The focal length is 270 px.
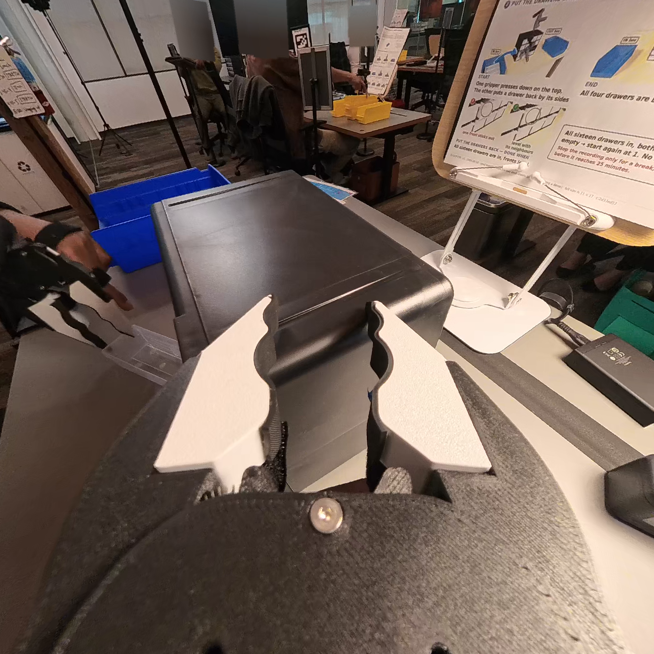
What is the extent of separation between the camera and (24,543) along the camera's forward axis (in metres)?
0.272

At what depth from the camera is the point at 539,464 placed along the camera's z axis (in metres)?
0.064

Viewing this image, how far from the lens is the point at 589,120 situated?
29.0 cm

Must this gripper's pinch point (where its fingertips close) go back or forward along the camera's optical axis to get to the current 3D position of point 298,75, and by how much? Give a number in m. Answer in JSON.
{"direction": "forward", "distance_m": 1.713}

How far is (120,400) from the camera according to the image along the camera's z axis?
1.229ft

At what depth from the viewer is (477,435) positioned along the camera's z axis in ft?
0.229

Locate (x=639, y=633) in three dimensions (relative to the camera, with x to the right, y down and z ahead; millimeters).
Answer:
(237, 232, 208)

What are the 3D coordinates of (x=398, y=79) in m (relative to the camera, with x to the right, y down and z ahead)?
(1.102, -3.840, 4.257)

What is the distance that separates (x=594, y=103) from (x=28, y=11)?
7.130 metres

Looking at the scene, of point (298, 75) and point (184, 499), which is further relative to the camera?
point (298, 75)

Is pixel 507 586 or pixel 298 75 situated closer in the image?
pixel 507 586

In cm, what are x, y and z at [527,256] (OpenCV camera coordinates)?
(140.8, -49.5, 193.1)

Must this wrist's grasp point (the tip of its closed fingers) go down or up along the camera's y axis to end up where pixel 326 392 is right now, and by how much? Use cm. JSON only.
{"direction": "down", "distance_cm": 5.4}

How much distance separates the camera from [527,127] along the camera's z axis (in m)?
0.338

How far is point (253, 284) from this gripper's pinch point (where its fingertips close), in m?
0.055

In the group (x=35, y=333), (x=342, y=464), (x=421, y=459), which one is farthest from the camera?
(x=35, y=333)

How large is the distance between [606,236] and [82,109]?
7.339m

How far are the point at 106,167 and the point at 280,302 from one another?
5544mm

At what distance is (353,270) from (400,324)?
79 mm

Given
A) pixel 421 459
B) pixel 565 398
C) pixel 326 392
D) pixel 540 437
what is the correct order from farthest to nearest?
pixel 565 398
pixel 540 437
pixel 326 392
pixel 421 459

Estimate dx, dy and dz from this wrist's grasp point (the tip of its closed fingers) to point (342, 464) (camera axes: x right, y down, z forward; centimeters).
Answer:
(1.7, 15.5, 12.7)

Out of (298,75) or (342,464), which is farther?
(298,75)

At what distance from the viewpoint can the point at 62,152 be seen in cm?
214.4

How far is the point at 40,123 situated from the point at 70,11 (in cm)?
481.5

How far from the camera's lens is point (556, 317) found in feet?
1.393

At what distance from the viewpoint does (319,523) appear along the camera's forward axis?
5.2cm

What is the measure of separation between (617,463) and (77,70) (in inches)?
284.36
